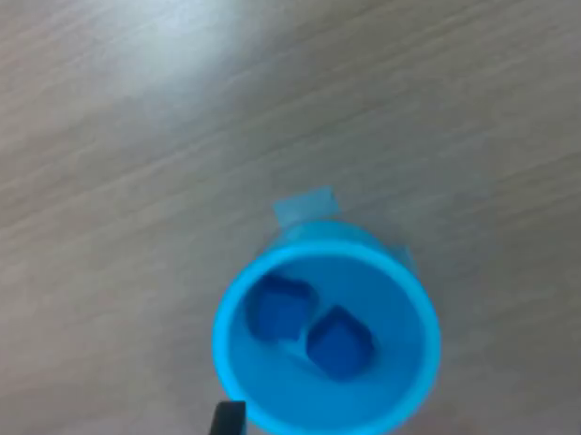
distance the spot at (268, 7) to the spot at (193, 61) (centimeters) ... 4.6
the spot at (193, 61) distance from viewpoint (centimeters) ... 29.3
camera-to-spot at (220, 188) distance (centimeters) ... 30.9
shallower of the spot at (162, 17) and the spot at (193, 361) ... spot at (162, 17)
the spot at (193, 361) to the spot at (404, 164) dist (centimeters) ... 16.7
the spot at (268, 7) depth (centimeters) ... 28.4
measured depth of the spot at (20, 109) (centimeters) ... 30.4
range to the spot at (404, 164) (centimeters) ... 30.0
